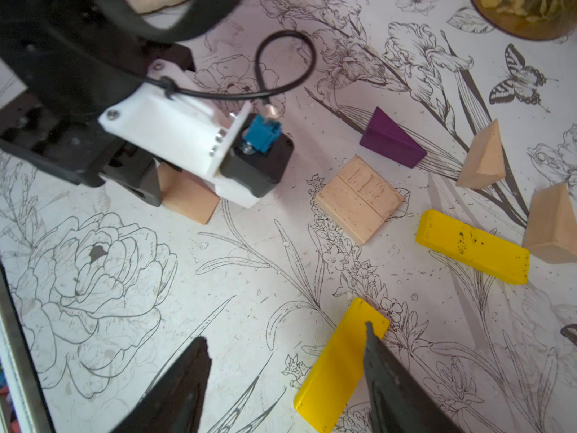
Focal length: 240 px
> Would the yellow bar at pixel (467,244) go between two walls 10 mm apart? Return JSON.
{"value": false}
